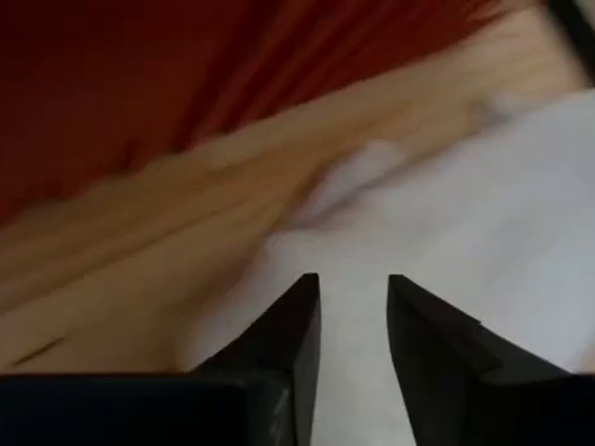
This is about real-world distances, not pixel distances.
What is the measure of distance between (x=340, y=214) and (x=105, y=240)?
0.462 feet

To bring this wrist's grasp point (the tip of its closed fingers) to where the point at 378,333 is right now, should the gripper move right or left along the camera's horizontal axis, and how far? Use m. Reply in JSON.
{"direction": "right", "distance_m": 0.034}

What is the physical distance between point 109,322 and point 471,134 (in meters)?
0.321

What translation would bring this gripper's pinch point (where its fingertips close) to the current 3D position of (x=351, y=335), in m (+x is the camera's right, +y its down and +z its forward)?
(0.016, 0.049, 0.136)

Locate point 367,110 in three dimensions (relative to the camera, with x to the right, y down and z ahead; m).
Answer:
(0.056, -0.088, 0.314)

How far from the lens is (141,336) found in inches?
7.97

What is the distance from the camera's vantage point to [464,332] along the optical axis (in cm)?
7.1

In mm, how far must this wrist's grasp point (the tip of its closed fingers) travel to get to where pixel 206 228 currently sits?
144

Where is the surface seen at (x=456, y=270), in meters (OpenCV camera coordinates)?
(0.119, 0.036, 0.291)

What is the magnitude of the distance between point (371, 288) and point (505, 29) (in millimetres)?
373

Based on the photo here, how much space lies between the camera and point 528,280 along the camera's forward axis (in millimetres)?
311

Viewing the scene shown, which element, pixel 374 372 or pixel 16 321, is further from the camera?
pixel 374 372

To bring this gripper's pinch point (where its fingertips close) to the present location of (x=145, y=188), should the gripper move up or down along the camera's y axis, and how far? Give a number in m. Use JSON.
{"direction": "up", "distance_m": 0.039}

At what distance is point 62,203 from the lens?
0.687ft

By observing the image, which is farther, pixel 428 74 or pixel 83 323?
pixel 428 74

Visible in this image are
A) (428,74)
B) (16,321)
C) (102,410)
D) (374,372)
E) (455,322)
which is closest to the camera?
(102,410)

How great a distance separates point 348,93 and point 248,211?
0.441 feet

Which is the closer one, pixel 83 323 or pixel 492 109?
pixel 83 323

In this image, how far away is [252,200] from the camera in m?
0.250

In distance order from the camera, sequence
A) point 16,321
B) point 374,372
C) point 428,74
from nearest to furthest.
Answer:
point 16,321
point 374,372
point 428,74

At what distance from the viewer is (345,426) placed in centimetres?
22.4

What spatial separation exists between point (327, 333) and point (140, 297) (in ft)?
0.348

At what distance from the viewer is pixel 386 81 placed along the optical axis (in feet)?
1.095

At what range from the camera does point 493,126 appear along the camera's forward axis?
367 millimetres

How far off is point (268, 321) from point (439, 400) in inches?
1.36

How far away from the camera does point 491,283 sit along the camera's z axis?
299 mm

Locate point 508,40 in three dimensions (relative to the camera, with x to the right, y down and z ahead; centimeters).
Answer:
(24.0, -20.7, 43.8)
